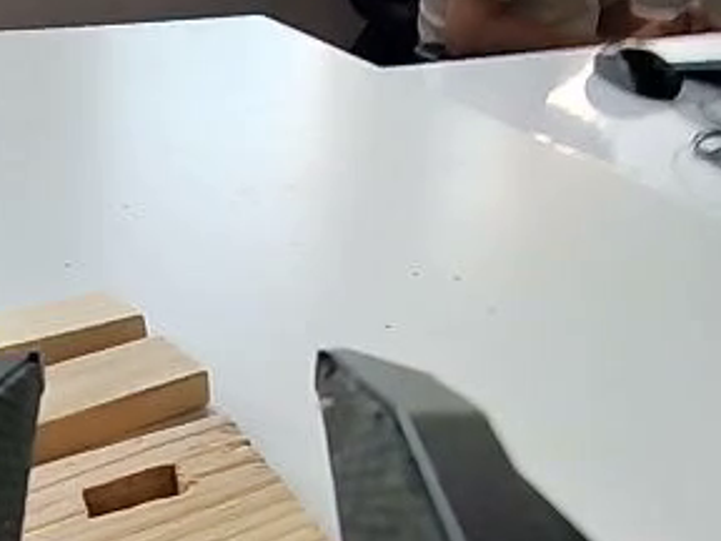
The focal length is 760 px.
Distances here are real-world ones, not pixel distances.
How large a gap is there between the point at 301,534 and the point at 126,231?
9.79 inches

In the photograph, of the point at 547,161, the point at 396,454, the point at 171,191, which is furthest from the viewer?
the point at 547,161

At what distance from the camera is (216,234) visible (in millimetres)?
436

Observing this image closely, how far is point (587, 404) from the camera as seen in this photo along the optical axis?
1.145ft

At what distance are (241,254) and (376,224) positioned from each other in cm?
9.5

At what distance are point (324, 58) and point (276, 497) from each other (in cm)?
62.8

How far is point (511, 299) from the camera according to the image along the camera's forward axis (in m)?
0.419

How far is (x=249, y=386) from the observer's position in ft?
1.050

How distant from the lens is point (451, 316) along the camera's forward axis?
39.5cm

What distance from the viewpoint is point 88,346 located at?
0.302 metres

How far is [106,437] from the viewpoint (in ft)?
0.874

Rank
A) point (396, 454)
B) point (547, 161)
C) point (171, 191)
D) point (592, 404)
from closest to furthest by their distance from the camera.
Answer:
1. point (396, 454)
2. point (592, 404)
3. point (171, 191)
4. point (547, 161)

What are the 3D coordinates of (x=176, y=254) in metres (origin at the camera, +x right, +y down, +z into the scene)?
(-0.100, -0.009, 0.408)

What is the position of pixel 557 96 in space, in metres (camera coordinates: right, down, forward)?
(0.175, -0.159, 0.767)

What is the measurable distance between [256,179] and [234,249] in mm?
101

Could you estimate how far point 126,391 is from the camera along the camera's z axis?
0.893 feet

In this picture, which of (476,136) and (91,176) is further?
(476,136)

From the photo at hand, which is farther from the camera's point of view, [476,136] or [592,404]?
[476,136]

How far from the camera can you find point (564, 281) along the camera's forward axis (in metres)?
0.444

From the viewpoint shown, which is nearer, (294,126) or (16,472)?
(16,472)

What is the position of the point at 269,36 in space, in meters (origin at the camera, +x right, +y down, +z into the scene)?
(-0.103, -0.258, 0.856)

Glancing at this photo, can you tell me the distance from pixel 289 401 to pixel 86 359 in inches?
3.40

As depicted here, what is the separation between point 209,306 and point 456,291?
133 millimetres
